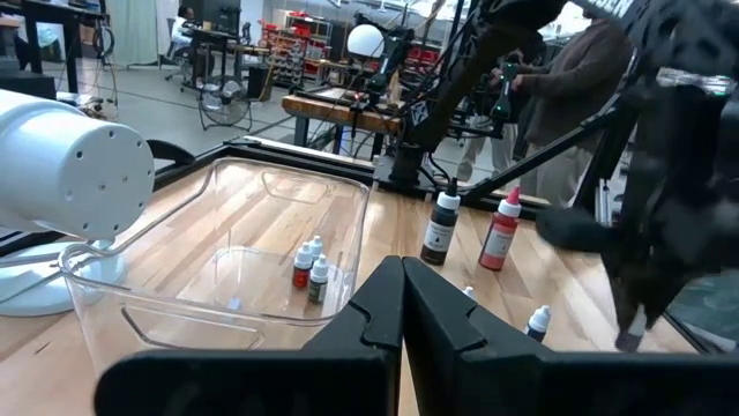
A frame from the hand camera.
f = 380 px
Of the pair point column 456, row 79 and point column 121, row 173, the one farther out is point column 456, row 79.
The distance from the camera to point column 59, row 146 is 24.7 cm.
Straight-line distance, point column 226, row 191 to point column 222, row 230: 14.2 cm.
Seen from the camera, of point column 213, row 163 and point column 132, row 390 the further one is point column 213, row 163.
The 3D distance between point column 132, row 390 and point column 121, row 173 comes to 32.0 cm.
